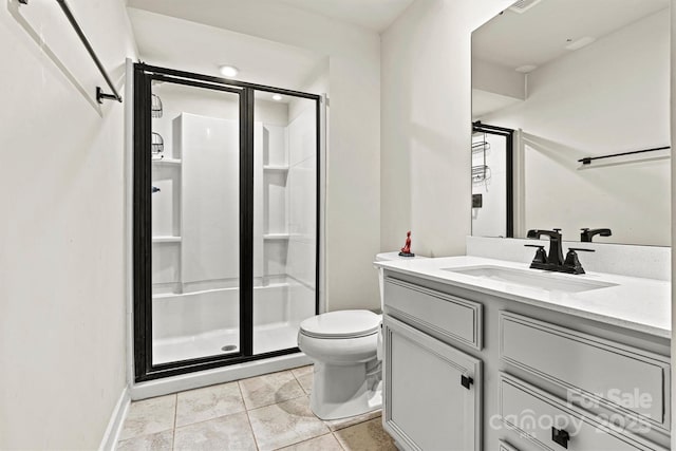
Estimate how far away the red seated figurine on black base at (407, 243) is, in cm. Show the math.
Opposite edges: (408, 231), (411, 256)
Actual size ~ 15.3 cm
Size in the image = sqrt((411 - 408)**2 + (256 - 231)**2) = 25 px
Focal length ~ 340 px
Depth = focal length * actual size / size in the image = 340 * 15.3 / 25 = 208.1 cm
